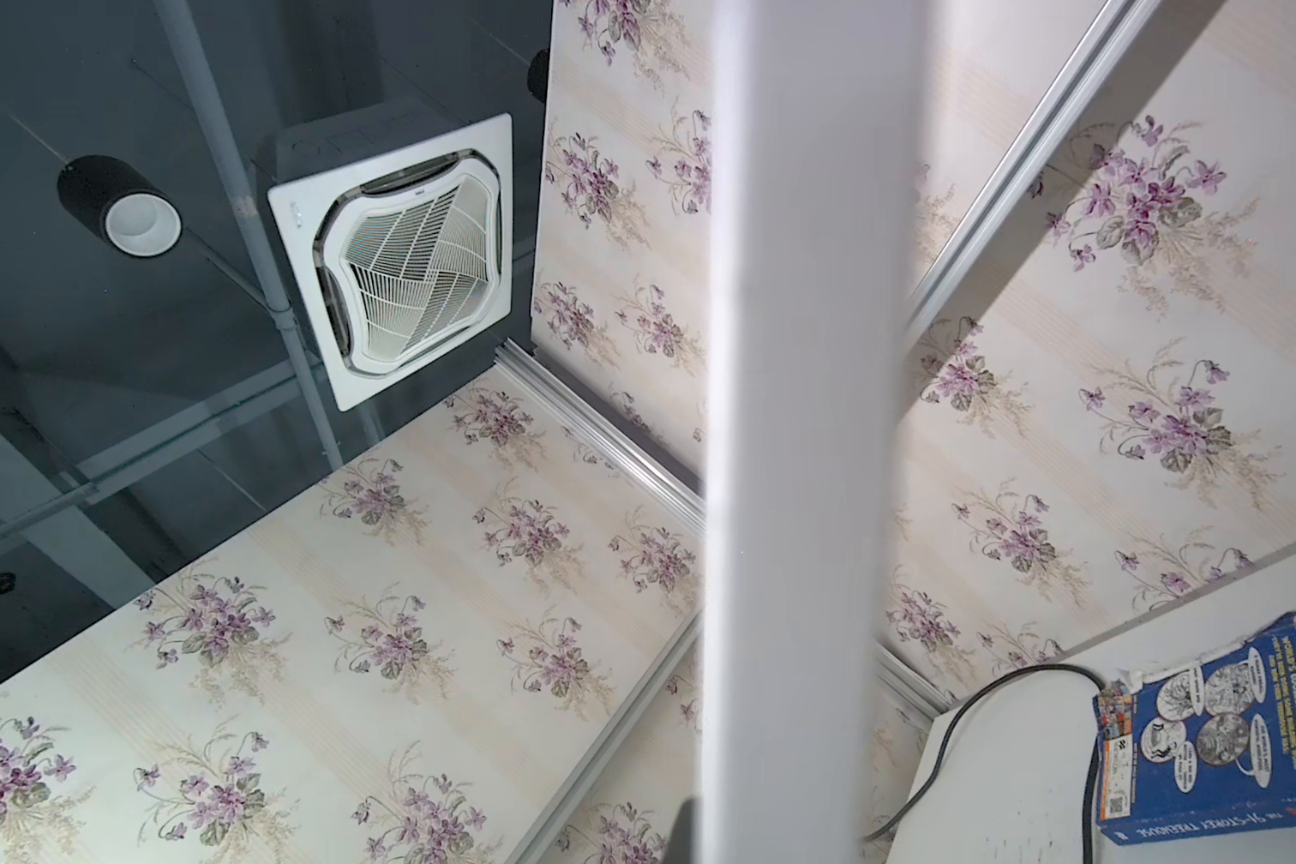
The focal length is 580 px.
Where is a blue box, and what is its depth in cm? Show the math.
Location: (1254, 736)
Endpoints: (1242, 642), (1264, 827)
Span in the image = √((1264 − 1242)² + (827 − 642)²) = 186 px
True span ≈ 12.5 cm
Depth = focal length × true span ÷ span in the image = 580 × 12.5 ÷ 186 = 39.0 cm
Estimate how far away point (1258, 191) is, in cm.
44.8
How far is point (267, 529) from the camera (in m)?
0.771
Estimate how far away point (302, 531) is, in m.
0.785
